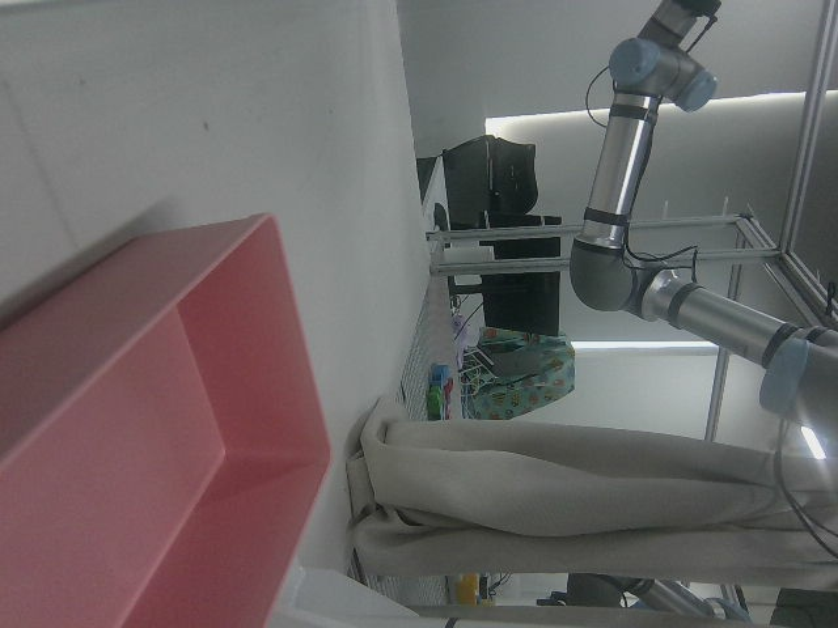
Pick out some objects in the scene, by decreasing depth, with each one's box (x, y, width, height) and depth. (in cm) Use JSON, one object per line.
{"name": "beige cloth", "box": [348, 400, 490, 189], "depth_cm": 86.6}
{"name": "pink plastic box", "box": [0, 216, 329, 412], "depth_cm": 46.8}

